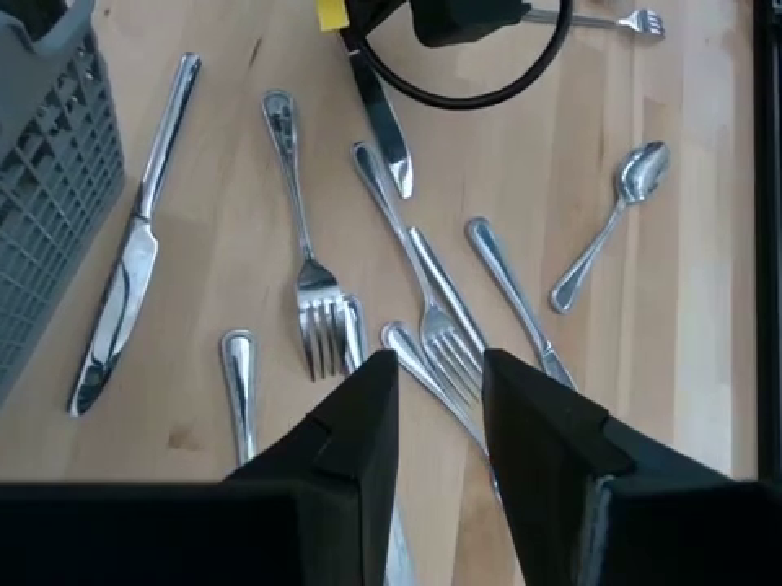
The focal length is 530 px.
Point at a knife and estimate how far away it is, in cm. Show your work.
Pixel: (131, 267)
Endpoints: (85, 413), (199, 65)
Size in the image = sqrt((199 - 85)^2 + (413 - 65)^2) = 366 px
Actual size: about 21.5 cm
Distance = focal length * actual size / size in the image = 530 * 21.5 / 366 = 31.1 cm
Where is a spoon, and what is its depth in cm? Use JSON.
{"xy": [611, 220], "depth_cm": 43.6}
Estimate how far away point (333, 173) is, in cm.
35.4
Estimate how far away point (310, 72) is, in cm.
36.0
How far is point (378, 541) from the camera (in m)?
0.08
